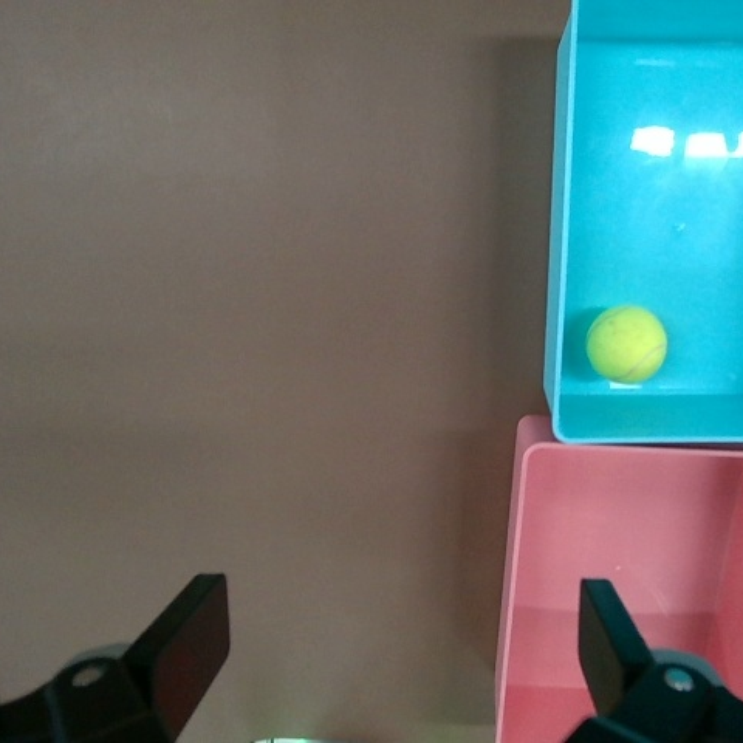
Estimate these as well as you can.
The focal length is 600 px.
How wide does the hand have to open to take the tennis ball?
6.3 cm.
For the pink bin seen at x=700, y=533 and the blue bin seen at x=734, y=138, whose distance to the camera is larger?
The pink bin.
